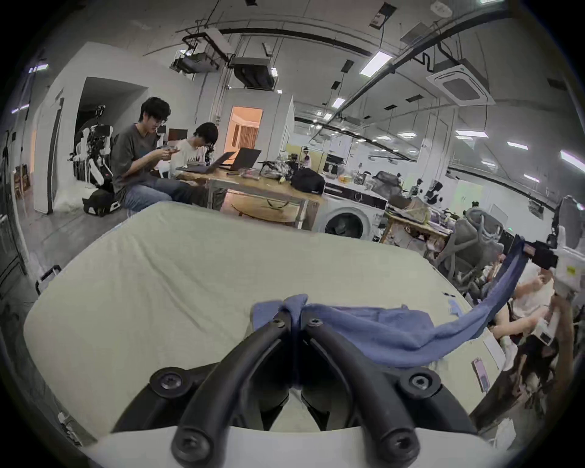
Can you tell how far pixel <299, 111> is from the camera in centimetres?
Approximately 673.6 centimetres.

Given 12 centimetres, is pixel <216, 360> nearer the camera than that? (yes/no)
No.

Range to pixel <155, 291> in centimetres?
Approximately 37.3 centimetres.

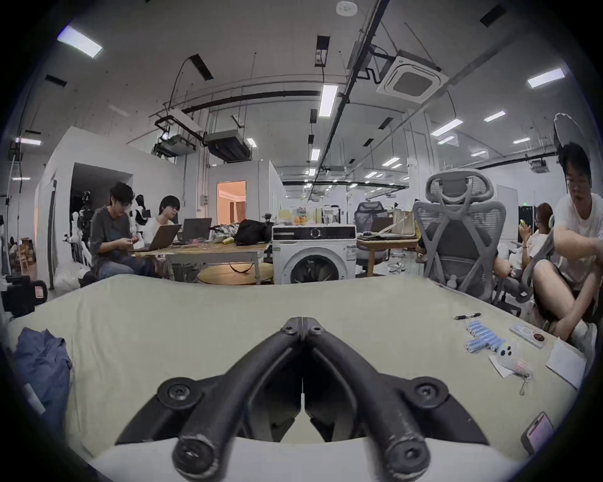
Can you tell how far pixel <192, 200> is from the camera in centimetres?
Approximately 518.8 centimetres.

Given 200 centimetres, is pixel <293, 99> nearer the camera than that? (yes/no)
No.

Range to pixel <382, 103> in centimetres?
Approximately 458.6 centimetres.

